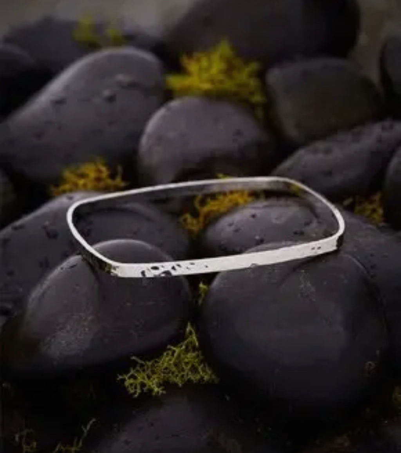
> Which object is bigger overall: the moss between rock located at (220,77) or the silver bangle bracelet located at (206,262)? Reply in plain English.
It's the silver bangle bracelet.
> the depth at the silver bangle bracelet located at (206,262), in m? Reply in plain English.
It's roughly 0.356 meters from the lens.
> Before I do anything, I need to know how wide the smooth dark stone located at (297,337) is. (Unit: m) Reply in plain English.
Looks like 0.043 meters.
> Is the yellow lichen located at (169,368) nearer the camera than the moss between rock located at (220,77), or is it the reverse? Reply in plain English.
That's the yellow lichen.
